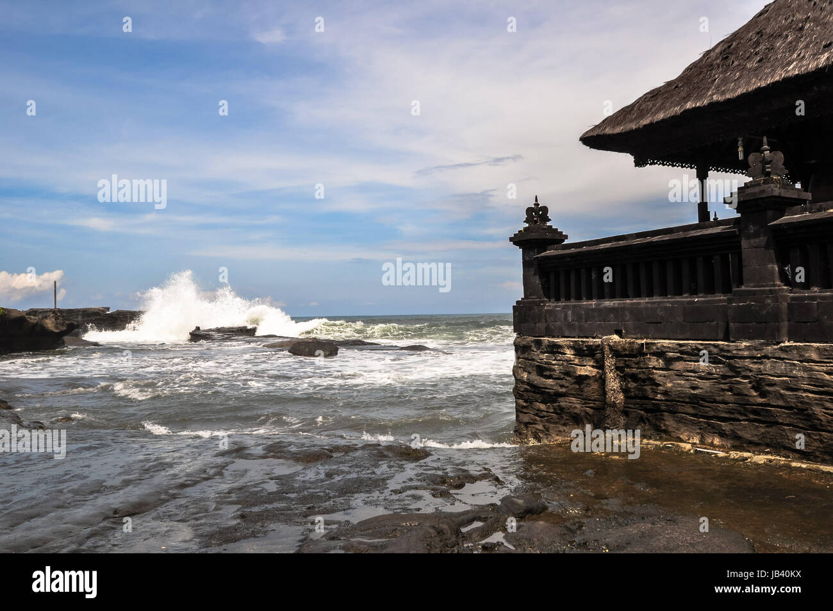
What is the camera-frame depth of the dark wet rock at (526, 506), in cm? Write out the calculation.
Edges: (500, 506), (547, 507)
Physical size across the line of sight ≈ 38.4 cm
Size in the image = √((547 − 500)² + (507 − 506)²) = 47 px
Focal length ≈ 590 px
Depth = focal length × physical size / size in the image = 590 × 38.4 / 47 = 482.0 cm
